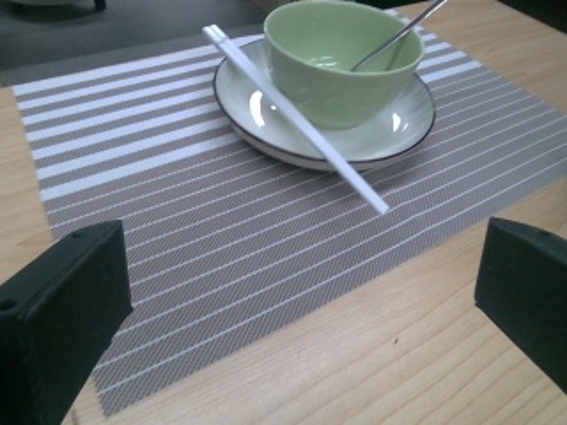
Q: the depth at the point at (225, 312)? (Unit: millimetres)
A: 217 mm
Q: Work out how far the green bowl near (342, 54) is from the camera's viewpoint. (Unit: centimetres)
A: 34.3 cm
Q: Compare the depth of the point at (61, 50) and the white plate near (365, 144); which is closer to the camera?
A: the white plate near (365, 144)
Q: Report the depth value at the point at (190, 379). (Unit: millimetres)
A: 193 mm
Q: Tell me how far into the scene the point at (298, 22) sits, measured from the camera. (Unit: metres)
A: 0.324 m
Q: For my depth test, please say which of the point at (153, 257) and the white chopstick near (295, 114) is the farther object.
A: the white chopstick near (295, 114)
